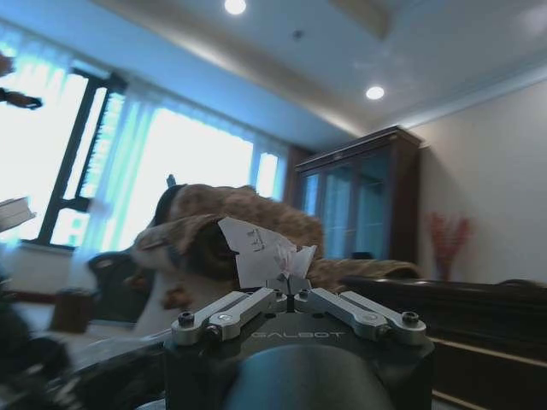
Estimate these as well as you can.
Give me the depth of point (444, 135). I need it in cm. about 313.3 cm
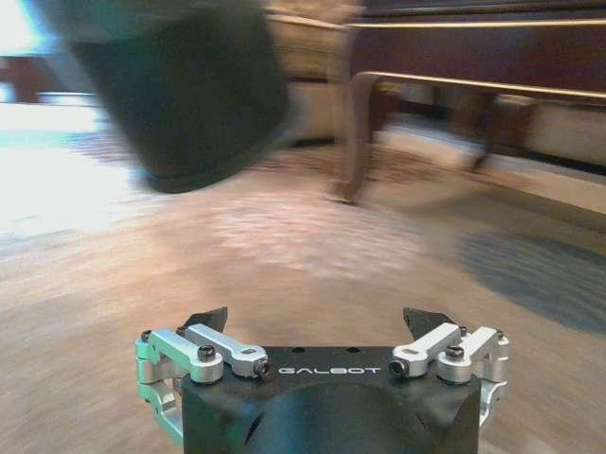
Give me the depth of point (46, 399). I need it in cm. about 39.2 cm
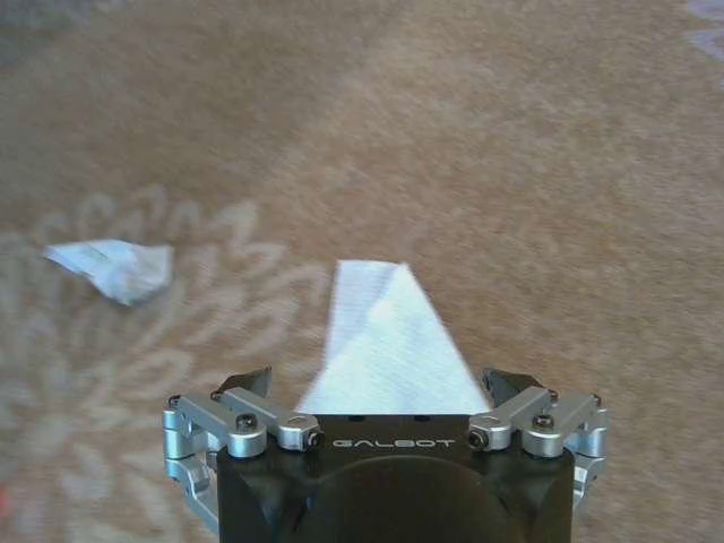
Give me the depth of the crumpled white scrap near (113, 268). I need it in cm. about 31.2 cm
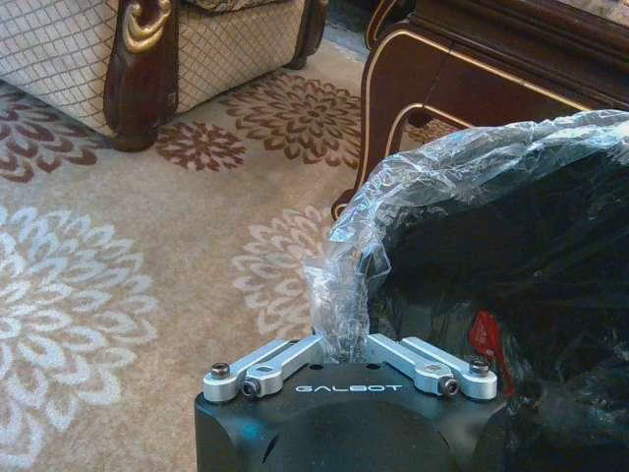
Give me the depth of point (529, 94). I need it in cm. about 58.7 cm
